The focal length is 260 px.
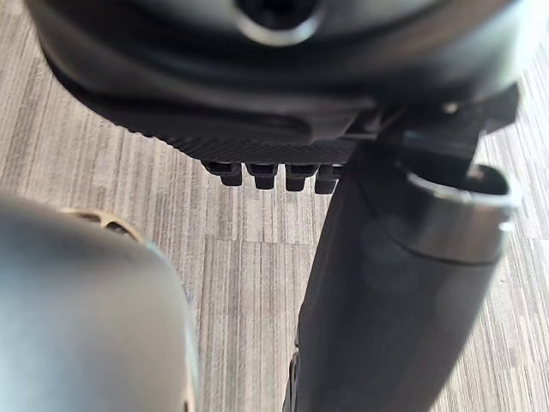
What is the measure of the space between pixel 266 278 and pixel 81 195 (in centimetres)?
43.1

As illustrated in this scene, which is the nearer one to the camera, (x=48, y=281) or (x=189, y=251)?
(x=48, y=281)

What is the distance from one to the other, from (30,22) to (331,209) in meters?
0.89

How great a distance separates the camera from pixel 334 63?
0.04 meters

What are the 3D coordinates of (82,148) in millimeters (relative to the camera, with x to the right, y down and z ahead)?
(-428, -153, 540)

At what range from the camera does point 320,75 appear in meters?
0.05

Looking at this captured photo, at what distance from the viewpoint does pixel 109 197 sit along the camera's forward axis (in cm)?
53.6

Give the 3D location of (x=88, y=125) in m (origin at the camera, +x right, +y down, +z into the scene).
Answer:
(-0.425, -0.205, 0.553)

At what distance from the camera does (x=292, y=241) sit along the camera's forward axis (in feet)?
2.21

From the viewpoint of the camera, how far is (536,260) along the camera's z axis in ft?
3.38

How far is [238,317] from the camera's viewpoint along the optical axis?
1.924 ft

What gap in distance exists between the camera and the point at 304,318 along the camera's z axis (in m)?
0.07

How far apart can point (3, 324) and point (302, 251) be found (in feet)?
2.14

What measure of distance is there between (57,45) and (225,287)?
1.902ft

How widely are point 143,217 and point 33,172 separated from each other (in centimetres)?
21.9

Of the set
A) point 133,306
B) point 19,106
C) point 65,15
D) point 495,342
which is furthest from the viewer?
point 495,342

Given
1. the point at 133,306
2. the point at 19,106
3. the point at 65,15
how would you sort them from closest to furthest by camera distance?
the point at 65,15 < the point at 133,306 < the point at 19,106

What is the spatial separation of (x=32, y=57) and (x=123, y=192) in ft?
1.20

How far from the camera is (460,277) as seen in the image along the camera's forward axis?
46 mm

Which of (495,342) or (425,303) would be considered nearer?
(425,303)

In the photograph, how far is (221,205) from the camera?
623 millimetres

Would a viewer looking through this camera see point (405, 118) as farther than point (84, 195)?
No

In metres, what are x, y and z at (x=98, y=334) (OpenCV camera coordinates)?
(-0.036, 0.022, 0.049)
